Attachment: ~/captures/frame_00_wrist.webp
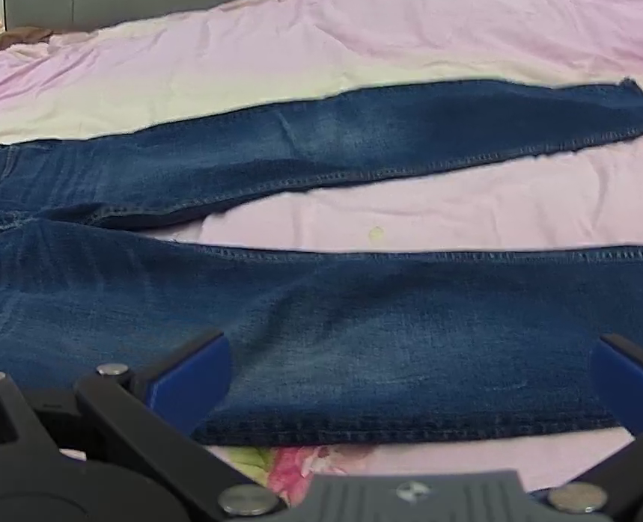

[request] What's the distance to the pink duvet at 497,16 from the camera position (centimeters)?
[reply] 82.7
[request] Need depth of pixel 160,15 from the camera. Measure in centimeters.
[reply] 118.0
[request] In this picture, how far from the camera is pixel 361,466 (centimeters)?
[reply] 35.2
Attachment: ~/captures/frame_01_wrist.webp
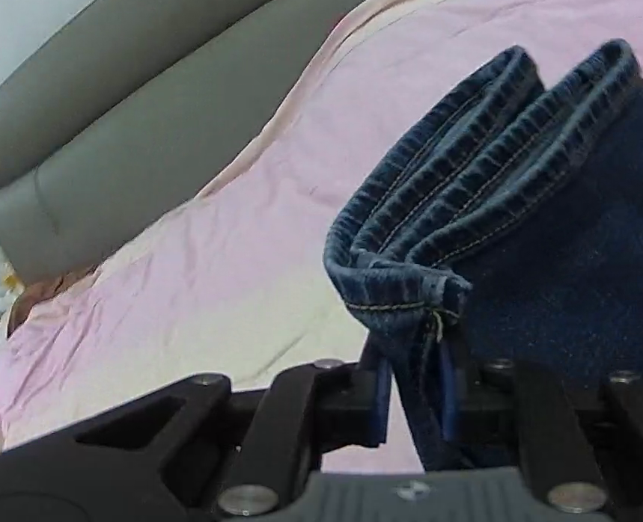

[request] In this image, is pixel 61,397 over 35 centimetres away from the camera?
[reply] Yes
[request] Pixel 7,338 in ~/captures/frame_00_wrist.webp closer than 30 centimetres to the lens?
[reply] No
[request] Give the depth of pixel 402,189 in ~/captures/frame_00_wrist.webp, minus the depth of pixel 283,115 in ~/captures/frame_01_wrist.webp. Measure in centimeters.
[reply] -43.4
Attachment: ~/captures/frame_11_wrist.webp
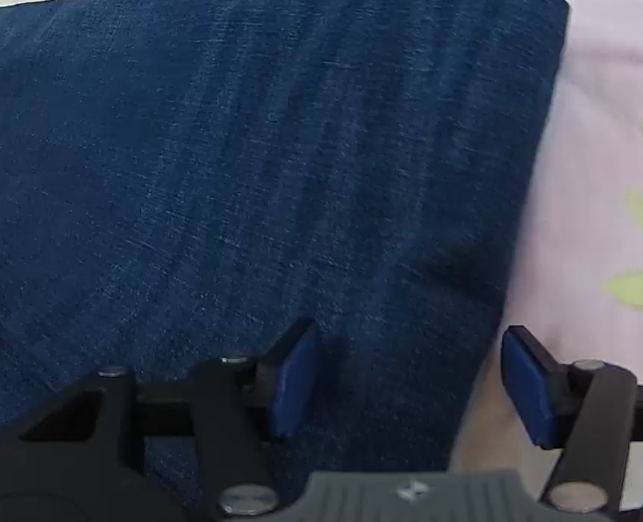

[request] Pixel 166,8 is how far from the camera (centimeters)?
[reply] 26.0
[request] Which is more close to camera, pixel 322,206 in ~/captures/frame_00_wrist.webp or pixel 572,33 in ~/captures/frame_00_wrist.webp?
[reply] pixel 322,206 in ~/captures/frame_00_wrist.webp
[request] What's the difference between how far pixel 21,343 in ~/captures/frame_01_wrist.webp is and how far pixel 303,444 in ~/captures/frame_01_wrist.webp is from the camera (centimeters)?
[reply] 96.9
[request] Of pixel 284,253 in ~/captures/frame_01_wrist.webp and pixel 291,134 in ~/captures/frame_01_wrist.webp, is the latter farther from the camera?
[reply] Yes
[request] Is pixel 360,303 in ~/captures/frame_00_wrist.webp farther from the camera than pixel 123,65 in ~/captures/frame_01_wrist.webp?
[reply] No
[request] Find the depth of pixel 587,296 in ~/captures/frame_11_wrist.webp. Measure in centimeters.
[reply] 14.6
